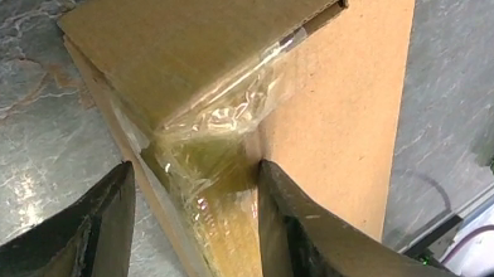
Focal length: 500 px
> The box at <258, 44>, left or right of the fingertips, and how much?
Right 0.016 m.
